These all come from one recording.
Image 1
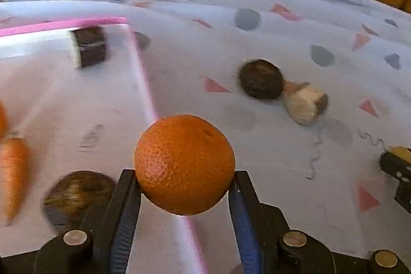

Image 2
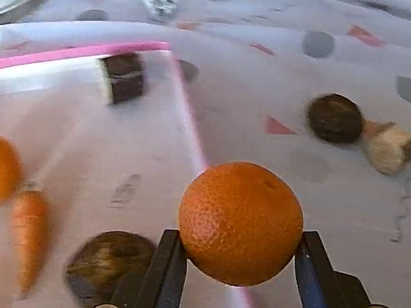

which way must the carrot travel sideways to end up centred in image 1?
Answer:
right
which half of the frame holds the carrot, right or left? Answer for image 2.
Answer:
left
